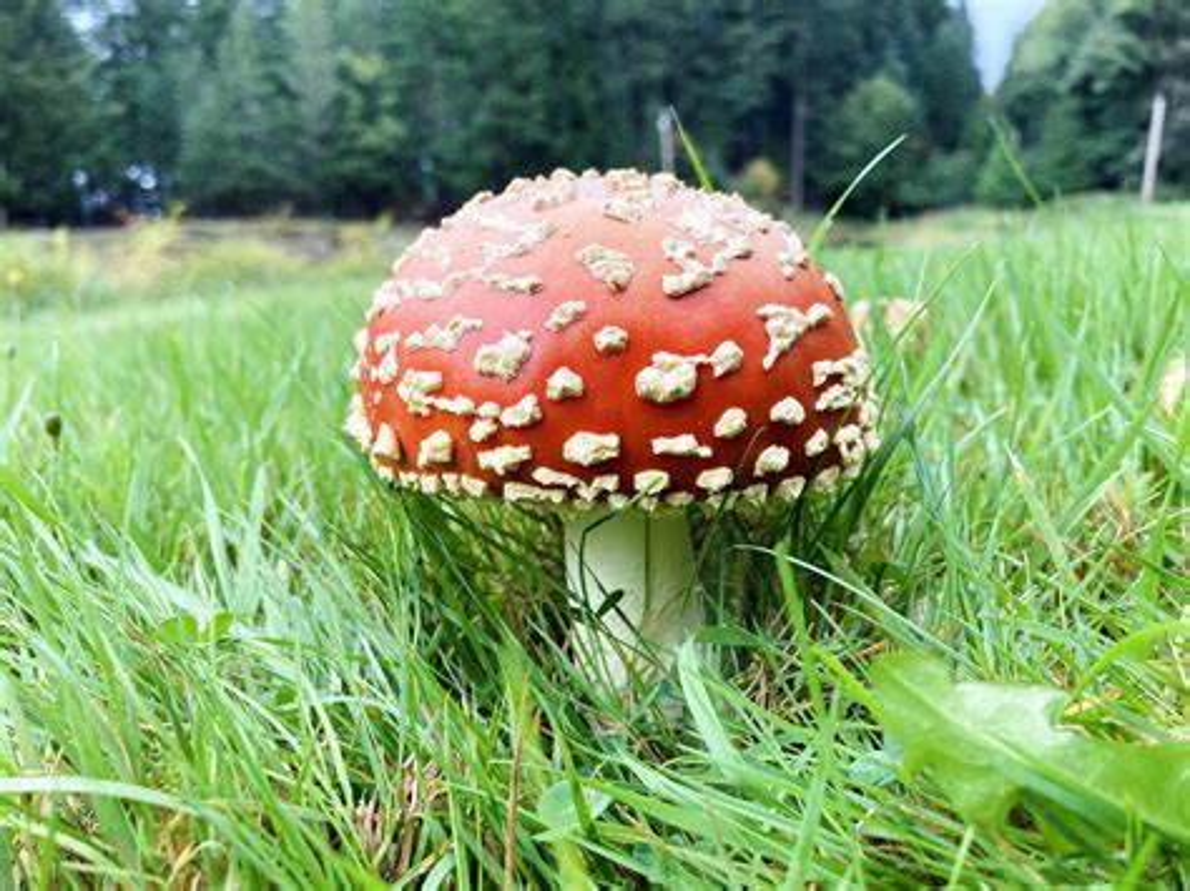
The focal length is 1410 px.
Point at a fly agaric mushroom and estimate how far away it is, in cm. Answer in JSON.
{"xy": [611, 377], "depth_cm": 27.2}
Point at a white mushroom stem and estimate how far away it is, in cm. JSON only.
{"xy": [633, 586], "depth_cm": 31.9}
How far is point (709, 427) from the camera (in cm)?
27.1
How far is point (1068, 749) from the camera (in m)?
0.211
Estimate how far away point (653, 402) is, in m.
0.270
